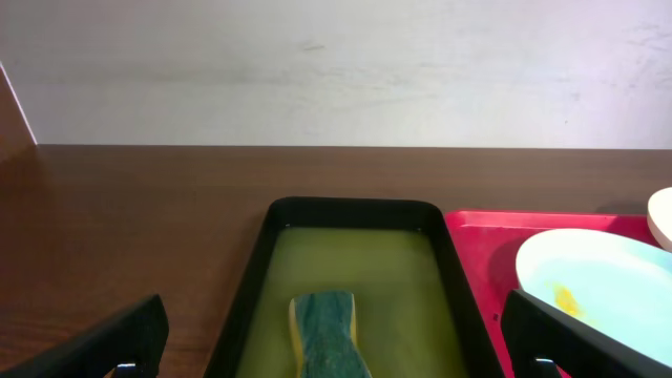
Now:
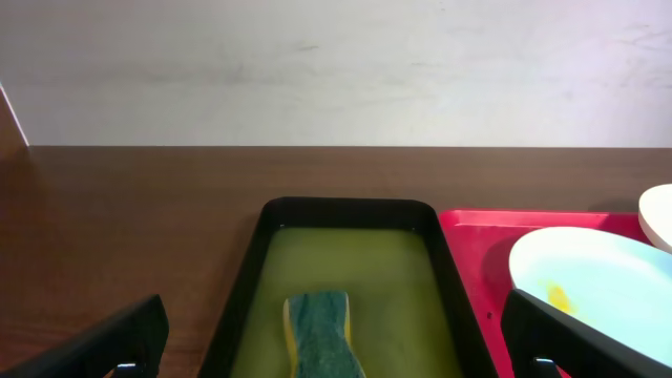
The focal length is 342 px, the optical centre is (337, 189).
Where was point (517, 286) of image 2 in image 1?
[523, 287]
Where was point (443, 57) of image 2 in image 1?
[449, 57]
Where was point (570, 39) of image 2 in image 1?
[578, 39]
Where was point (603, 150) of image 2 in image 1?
[610, 152]
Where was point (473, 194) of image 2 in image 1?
[478, 195]
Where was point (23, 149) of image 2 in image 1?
[31, 147]
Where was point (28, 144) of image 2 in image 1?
[36, 142]
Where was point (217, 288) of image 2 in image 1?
[223, 287]
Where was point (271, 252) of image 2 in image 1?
[276, 252]
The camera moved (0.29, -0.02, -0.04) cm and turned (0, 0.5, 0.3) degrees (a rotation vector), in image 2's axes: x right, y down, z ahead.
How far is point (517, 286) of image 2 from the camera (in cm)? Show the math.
Match in image 1: (523, 287)
Lens distortion: small
Corrected for the turn = (523, 287) rotated by (0, -0.5, -0.3) degrees = (520, 286)
Parallax in x = 520 − 517 = 3 px, too small to triangulate
Estimated depth ≈ 31.5 cm
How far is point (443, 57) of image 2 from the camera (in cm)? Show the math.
Match in image 1: (449, 57)
Lens distortion: small
Corrected for the turn = (449, 57) rotated by (0, -0.5, -0.3) degrees = (445, 57)
Parallax in x = 445 − 443 = 2 px, too small to triangulate
Estimated depth ≈ 56.5 cm
